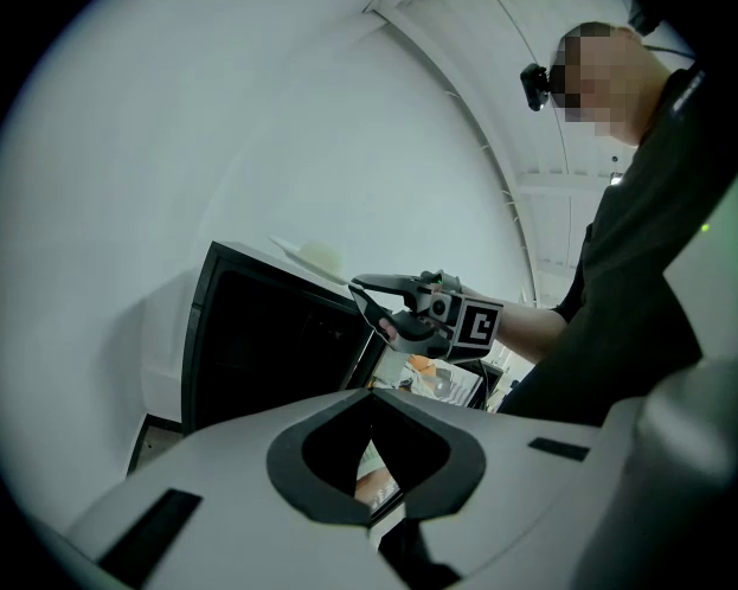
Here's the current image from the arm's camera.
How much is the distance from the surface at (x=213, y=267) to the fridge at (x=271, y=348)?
Roughly 44.0 centimeters.
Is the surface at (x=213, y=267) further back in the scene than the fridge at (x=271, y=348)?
No.
